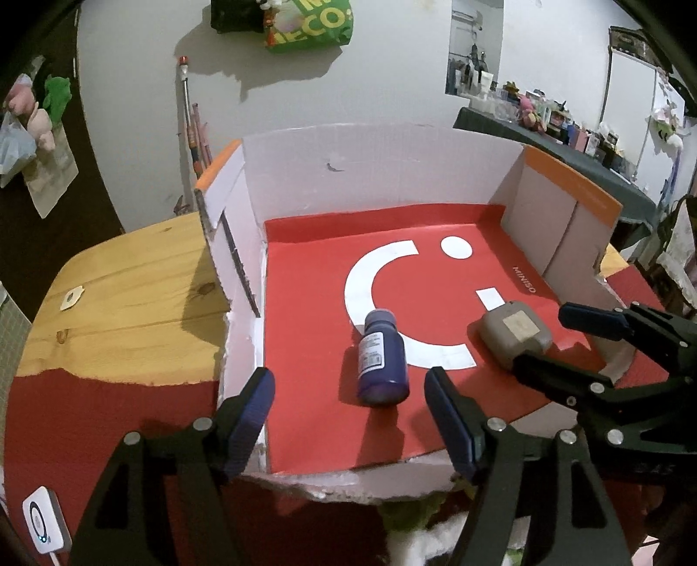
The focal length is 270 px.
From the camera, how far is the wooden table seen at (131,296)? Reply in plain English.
The wooden table seen at (131,296) has a depth from the camera of 21.3 cm.
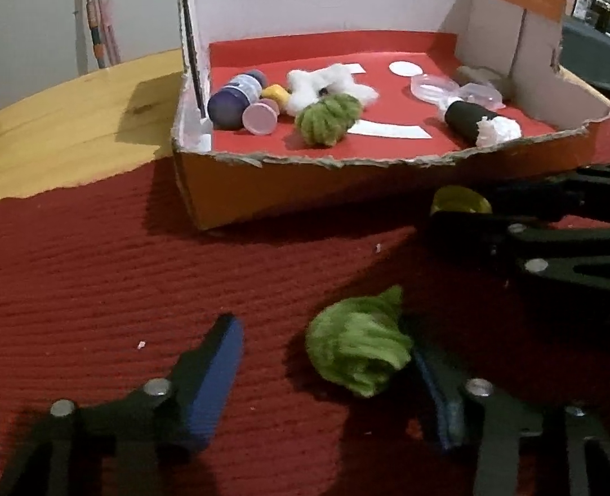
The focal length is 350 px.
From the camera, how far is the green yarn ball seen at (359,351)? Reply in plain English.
The green yarn ball seen at (359,351) has a depth from the camera of 9.6 cm.
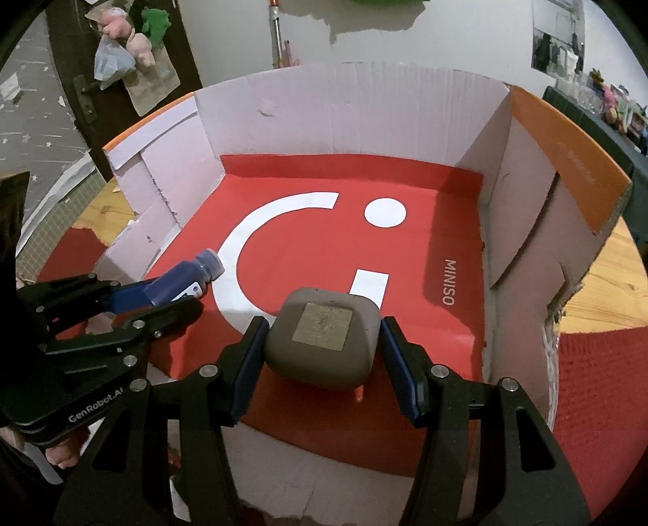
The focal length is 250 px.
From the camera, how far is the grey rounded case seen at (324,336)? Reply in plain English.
The grey rounded case seen at (324,336) has a depth from the camera of 10.2 cm.
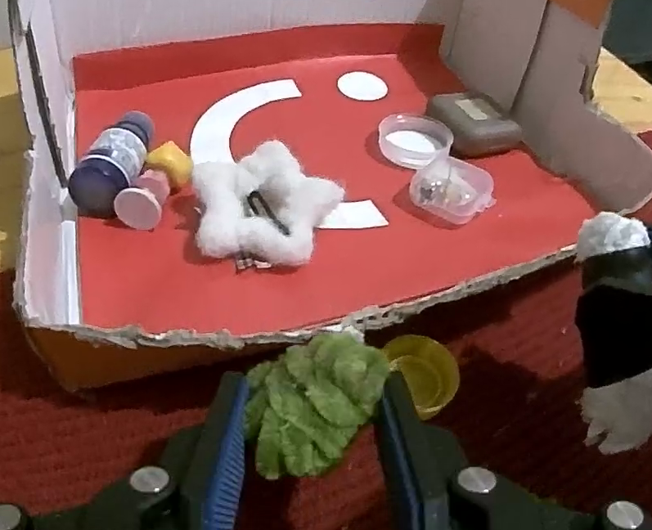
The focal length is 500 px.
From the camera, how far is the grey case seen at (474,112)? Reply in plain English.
The grey case seen at (474,112) has a depth from the camera of 26.8 cm.
